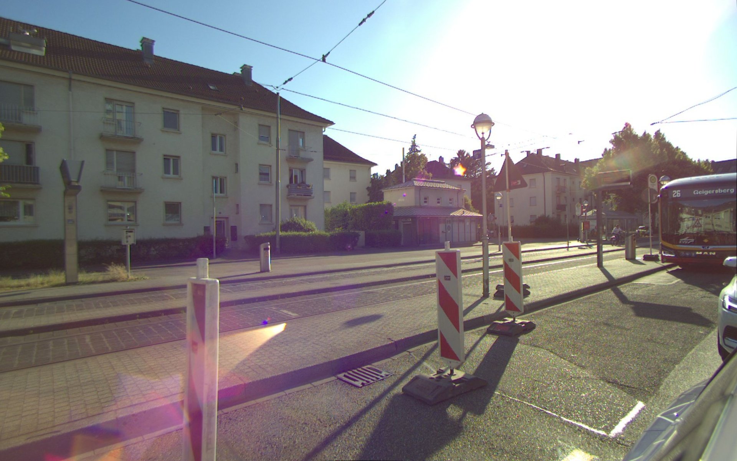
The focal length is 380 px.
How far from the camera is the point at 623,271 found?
11558 millimetres

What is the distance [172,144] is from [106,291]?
16796mm

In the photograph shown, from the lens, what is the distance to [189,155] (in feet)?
82.3

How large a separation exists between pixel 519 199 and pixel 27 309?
216ft

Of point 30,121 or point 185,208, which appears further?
point 185,208

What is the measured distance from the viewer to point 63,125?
68.6 feet

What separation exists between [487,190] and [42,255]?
1917 centimetres

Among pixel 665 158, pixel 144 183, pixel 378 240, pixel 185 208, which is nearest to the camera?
pixel 144 183

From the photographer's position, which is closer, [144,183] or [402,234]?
[144,183]

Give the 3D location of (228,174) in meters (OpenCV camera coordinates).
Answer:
(-9.68, -3.58, 27.37)

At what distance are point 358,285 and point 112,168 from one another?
19.6 metres

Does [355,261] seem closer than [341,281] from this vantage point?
No

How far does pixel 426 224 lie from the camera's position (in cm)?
3645

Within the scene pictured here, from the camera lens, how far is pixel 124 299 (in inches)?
363

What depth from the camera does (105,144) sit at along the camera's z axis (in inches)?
872

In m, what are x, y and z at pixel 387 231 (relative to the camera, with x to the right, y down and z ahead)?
(1.95, 0.39, 30.68)

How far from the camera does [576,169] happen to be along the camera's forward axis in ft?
218

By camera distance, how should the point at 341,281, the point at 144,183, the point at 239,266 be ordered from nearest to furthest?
the point at 341,281
the point at 239,266
the point at 144,183

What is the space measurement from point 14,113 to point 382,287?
22173 mm

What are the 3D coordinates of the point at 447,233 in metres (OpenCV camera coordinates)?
(7.91, 0.70, 35.93)

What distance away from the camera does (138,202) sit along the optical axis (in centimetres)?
2318

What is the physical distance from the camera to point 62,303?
350 inches

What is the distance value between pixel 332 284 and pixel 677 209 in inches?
536
